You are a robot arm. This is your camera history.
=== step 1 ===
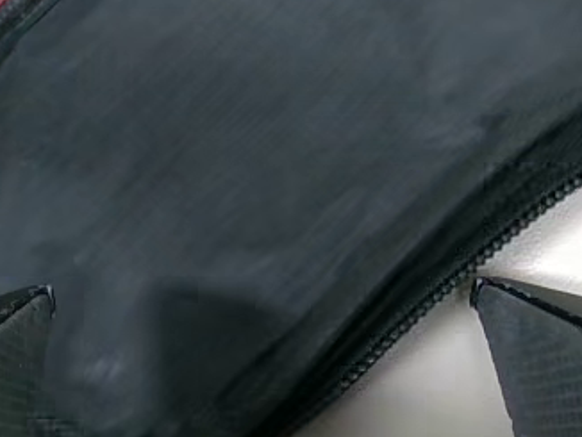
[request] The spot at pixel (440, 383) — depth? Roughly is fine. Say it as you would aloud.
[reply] Eleven centimetres
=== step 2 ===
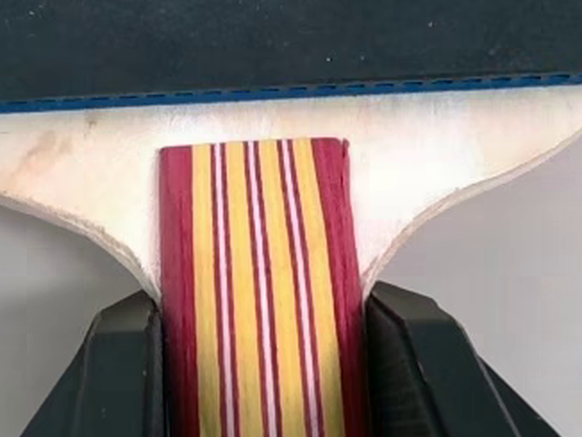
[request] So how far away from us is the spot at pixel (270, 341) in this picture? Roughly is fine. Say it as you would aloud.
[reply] Eight centimetres
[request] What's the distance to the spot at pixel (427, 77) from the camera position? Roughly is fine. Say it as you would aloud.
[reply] Eleven centimetres
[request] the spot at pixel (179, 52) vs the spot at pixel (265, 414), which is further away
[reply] The spot at pixel (179, 52)
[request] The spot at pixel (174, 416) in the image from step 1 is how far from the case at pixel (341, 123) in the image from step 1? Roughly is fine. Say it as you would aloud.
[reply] Six centimetres
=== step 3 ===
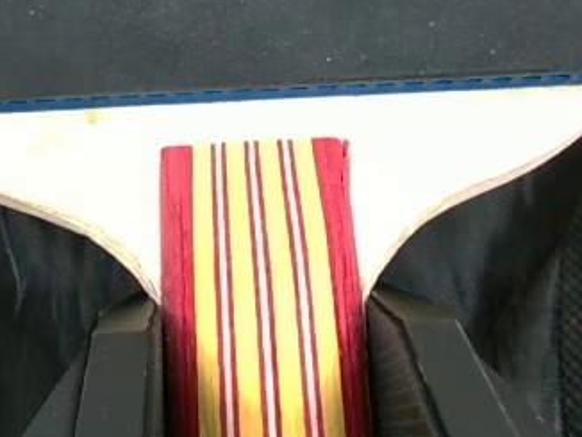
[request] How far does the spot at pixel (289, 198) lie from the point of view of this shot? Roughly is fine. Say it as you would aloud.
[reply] Ten centimetres
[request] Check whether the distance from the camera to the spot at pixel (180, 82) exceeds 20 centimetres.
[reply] No
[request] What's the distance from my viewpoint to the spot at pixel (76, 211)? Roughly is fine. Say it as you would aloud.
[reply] Nine centimetres
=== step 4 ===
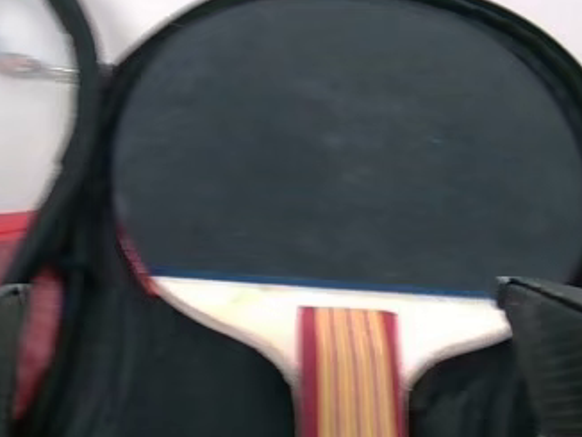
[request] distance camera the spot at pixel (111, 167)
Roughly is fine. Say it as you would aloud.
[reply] Twenty-three centimetres
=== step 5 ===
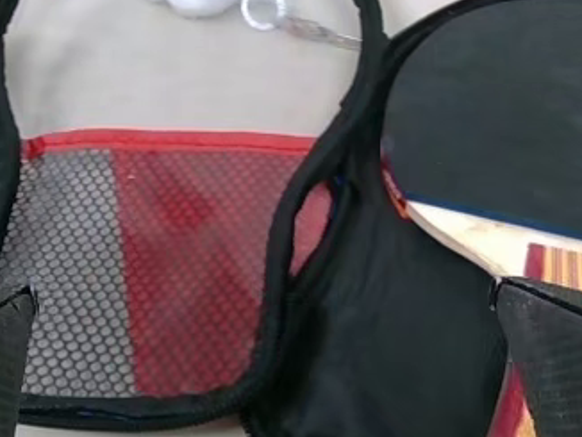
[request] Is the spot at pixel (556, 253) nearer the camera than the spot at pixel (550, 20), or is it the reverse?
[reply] The spot at pixel (556, 253)
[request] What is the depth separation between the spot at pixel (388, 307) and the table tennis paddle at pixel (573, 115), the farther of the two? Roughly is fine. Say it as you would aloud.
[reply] Six centimetres
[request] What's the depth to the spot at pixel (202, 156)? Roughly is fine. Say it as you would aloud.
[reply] Twenty-eight centimetres
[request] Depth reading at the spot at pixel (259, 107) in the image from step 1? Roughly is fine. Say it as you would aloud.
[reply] Thirteen centimetres
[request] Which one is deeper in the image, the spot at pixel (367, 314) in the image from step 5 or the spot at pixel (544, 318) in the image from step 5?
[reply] The spot at pixel (367, 314) in the image from step 5
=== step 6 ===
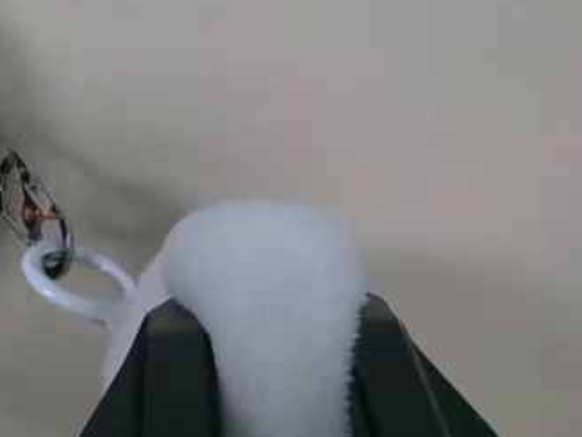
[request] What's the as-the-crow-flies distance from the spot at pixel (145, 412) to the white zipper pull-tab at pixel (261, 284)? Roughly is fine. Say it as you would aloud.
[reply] Two centimetres
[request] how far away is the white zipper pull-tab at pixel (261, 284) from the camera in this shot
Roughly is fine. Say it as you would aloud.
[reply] Seven centimetres
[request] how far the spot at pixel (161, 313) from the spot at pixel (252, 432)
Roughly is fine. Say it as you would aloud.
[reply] Two centimetres
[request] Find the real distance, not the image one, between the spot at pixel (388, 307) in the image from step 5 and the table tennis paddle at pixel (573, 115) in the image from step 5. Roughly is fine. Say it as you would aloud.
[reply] Twelve centimetres
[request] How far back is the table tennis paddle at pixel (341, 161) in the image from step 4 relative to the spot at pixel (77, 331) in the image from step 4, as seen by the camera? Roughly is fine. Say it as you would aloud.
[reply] Five centimetres
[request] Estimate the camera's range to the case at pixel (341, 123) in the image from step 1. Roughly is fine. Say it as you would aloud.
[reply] Twelve centimetres
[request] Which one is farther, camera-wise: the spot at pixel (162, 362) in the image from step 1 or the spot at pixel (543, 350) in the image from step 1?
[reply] The spot at pixel (162, 362) in the image from step 1
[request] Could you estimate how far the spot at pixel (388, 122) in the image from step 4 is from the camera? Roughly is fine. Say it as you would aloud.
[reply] Twenty-six centimetres
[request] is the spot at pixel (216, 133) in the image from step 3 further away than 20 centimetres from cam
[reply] No
